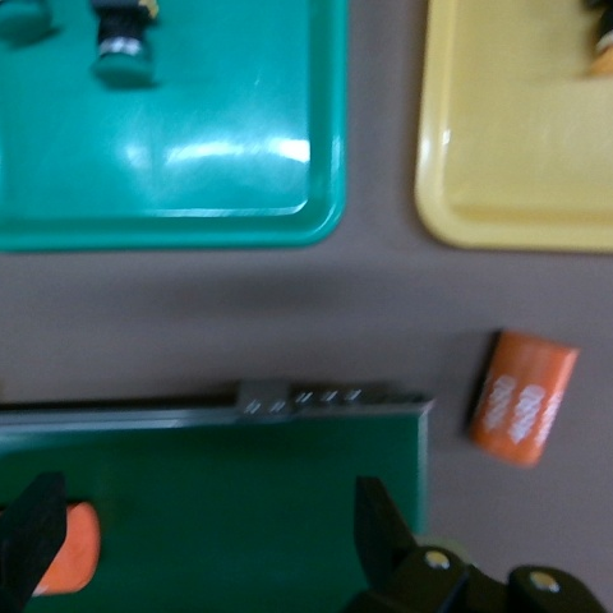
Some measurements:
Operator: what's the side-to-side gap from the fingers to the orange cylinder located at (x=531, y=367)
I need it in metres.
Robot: 0.198 metres to the right.
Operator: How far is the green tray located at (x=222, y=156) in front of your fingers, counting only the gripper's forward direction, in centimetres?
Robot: 18.1 centimetres.
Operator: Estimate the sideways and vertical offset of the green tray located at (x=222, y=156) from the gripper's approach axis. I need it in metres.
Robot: 0.004 metres to the left / 0.141 metres up.
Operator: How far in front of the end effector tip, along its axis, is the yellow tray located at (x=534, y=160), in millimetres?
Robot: 173 millimetres.
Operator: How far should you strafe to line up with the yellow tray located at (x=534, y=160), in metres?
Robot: 0.201 metres to the right.
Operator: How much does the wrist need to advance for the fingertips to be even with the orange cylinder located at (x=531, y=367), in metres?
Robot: 0.155 metres.
